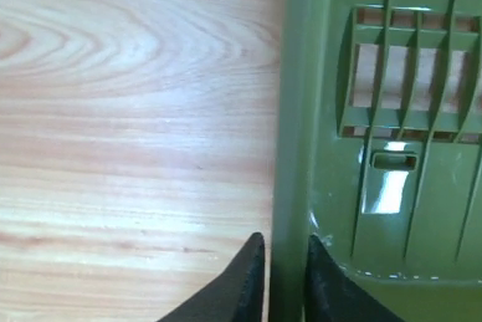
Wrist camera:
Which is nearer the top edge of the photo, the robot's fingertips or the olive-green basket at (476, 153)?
The olive-green basket at (476, 153)
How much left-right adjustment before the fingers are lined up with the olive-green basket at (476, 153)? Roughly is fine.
Right: 0.11 m
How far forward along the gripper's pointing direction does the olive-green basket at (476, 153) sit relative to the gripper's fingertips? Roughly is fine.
About 0.11 m
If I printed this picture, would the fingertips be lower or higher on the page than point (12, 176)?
Lower
